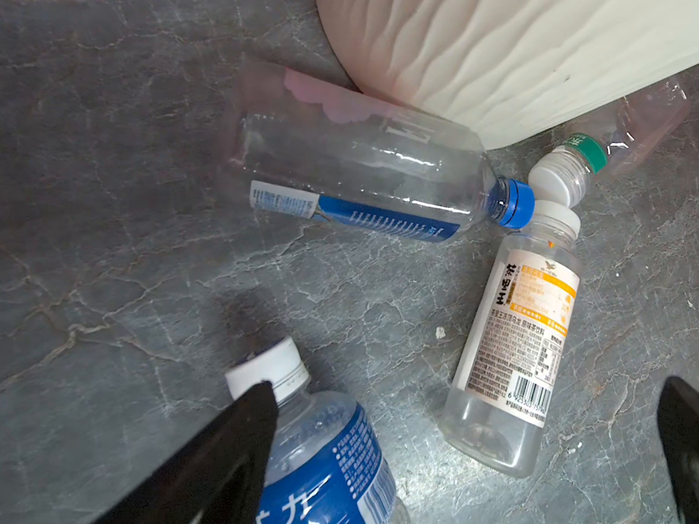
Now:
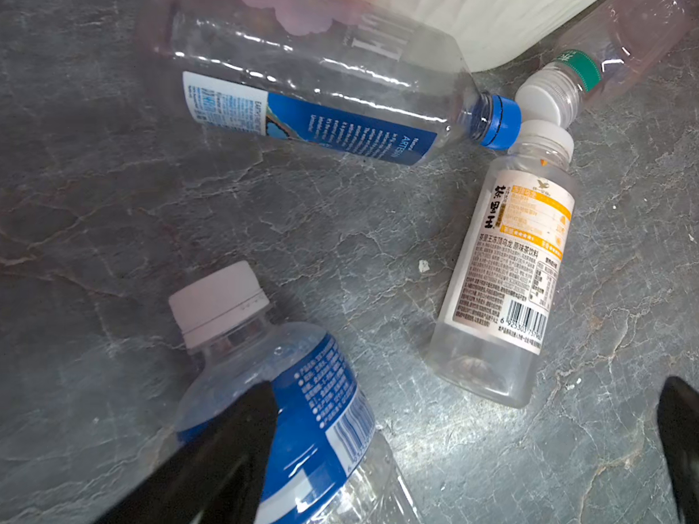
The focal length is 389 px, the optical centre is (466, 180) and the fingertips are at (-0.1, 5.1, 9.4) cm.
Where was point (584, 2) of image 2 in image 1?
[594, 107]
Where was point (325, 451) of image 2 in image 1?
[356, 522]
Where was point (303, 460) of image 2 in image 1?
out of view
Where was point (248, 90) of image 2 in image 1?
[303, 193]
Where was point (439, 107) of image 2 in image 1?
[463, 201]
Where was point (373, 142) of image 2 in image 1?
[403, 229]
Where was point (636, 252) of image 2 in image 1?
[636, 318]
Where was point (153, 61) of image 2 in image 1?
[228, 170]
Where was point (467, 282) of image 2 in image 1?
[479, 355]
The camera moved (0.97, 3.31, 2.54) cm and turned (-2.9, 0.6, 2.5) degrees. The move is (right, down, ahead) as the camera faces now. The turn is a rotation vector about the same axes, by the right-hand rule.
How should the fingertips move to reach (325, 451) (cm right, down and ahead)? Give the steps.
Same point in image 1: (356, 522)
Lens distortion: small
Corrected for the turn = (356, 522) rotated by (2.9, -0.6, -2.5) degrees = (370, 494)
Shift in x = 370 - 325 = 45 px
Pixels from centre = 370 - 466 = -96 px
Depth = (focal length × move right - pixels from centre × move ahead) / shift = (389 × 0.97 - (-96) × 2.54) / 45 = (377.33 - (-243.84)) / 45 = 621.17 / 45 = 13.8 cm
Right of the camera ≈ -5.0 cm
Down from the camera ≈ 9.0 cm
From the fingertips = (right, down, depth) - fingertips = (-5.0, 9.0, 13.8) - (-0.1, 5.1, 9.4) = (-4.9, 3.9, 4.4) cm
Between the fingers? no
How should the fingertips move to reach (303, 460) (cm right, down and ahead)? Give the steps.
Same point in image 1: out of view, so can't triangulate
Depth ≈ 13.7 cm
Right of the camera ≈ -5.8 cm
Down from the camera ≈ 9.2 cm
From the fingertips = (right, down, depth) - fingertips = (-5.8, 9.2, 13.7) - (-0.1, 5.1, 9.4) = (-5.7, 4.1, 4.3) cm
Between the fingers? no
